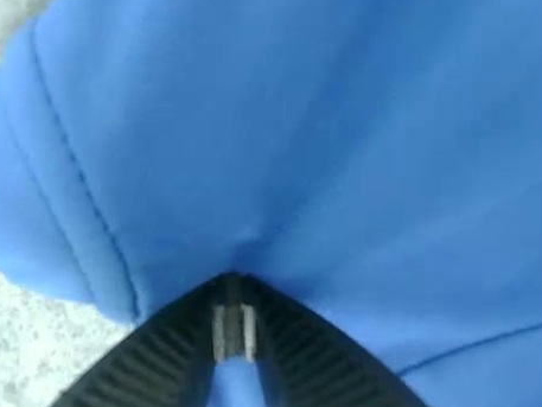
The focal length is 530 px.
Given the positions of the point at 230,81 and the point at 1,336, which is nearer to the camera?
the point at 230,81

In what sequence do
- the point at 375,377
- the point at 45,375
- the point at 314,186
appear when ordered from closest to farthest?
the point at 375,377 → the point at 314,186 → the point at 45,375

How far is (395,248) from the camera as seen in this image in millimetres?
120

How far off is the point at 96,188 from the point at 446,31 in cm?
7.4

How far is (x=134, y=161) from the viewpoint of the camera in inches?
4.12

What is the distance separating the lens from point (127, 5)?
0.305 feet

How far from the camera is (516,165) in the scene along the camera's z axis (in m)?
0.113

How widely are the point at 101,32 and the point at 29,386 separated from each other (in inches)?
3.64

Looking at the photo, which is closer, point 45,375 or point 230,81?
point 230,81

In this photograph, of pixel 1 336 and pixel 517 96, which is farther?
pixel 1 336

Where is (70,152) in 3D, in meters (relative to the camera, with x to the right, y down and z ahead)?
(-0.038, -0.010, 0.103)

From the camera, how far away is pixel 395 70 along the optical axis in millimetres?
105

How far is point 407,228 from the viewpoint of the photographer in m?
0.118

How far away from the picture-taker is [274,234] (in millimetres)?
118

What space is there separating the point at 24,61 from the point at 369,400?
85 mm

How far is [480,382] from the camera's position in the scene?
133 mm

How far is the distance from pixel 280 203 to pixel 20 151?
52mm

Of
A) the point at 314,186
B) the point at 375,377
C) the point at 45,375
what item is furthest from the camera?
the point at 45,375

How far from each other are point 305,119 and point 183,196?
0.030 metres

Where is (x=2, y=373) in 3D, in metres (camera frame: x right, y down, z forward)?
(-0.067, 0.042, 0.135)

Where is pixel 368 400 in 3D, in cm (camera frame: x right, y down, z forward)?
(1.6, 3.2, 8.9)

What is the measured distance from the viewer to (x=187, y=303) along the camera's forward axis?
11.3 cm
